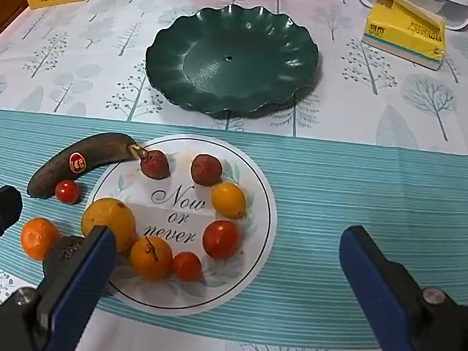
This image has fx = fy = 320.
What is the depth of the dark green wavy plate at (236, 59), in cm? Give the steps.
True span ≈ 24.0 cm
Opposite edges: (145, 60), (318, 57)
Span in pixels = √((318 − 145)² + (60 − 57)²) = 173 px
Distance from the camera = focal length × true span ÷ span in pixels = 320 × 24.0 ÷ 173 = 44.4 cm
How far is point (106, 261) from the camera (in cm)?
10.7
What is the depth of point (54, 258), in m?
0.237
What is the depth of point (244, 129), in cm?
38.1
